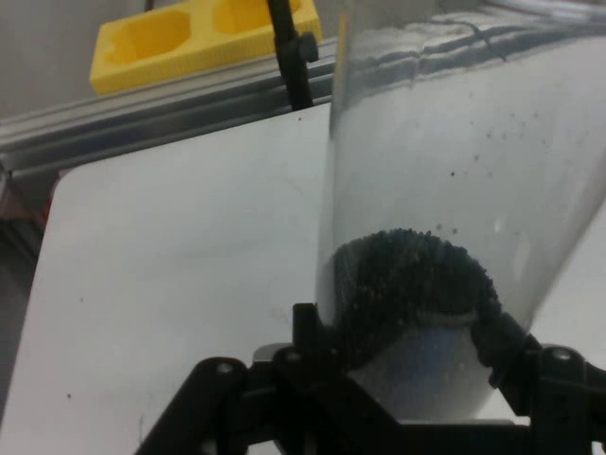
Is the surface at (48, 73) at a shallower depth than the surface at (293, 51)? No
How far from the camera would you say the surface at (88, 320) is? Round it. Reply in plain English. The depth is 45 centimeters.
How far is the surface at (255, 137) from where the picture was taken? Round it. Reply in plain English. Approximately 56 centimeters.
ok so the surface at (143, 22) and the surface at (135, 331), which one is further away from the camera in this shot
Reply in plain English. The surface at (143, 22).
How far is the surface at (250, 143) from where the picture was taken? Round it. Reply in plain English. Maybe 56 centimeters.
